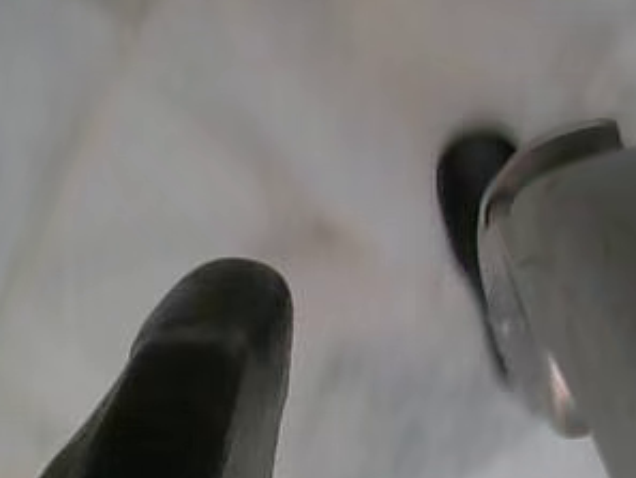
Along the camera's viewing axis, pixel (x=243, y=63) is sixty-three centimetres out.
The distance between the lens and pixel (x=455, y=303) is sixty-four centimetres.
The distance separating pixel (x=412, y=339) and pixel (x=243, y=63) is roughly twenty-four centimetres.
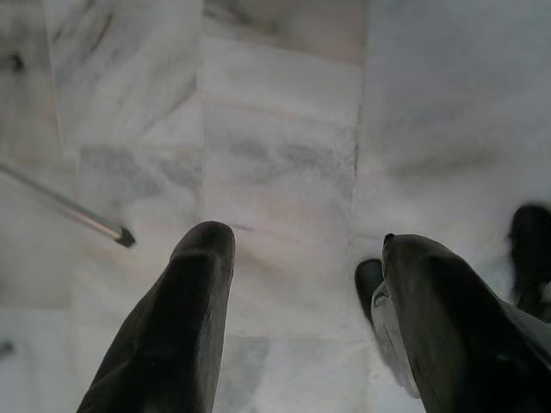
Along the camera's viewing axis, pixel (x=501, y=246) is sixty-one centimetres out.
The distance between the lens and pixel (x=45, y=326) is seventy-eight centimetres.
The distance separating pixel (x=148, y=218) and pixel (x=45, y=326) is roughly thirty-six centimetres.
